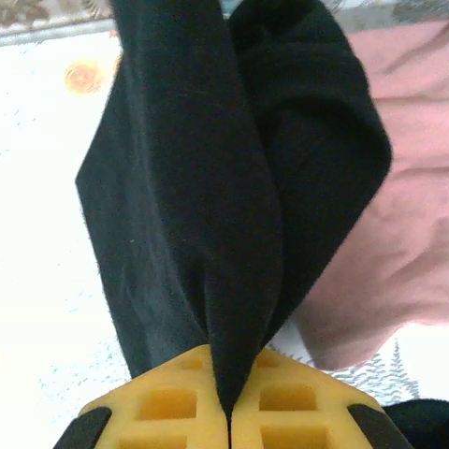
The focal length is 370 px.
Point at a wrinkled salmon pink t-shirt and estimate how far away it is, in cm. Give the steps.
Pixel: (445, 187)
Edges: (409, 26), (409, 323)
Span in the image = 323 - 26 = 297 px
Actual span ~ 20.5 cm
Depth = focal length * actual span / span in the image = 370 * 20.5 / 297 = 25.5 cm
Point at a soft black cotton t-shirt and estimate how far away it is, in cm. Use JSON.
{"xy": [194, 187], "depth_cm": 9.4}
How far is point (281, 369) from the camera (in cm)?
7.5
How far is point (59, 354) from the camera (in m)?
0.280
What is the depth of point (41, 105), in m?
0.309
